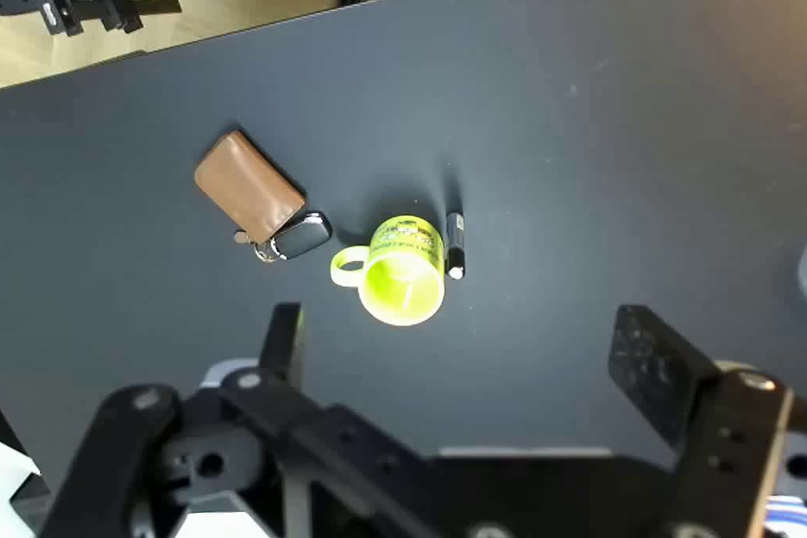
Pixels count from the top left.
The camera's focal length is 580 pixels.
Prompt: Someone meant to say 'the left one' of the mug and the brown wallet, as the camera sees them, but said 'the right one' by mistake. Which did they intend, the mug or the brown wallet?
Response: the brown wallet

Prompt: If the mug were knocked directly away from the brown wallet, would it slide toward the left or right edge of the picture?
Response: right

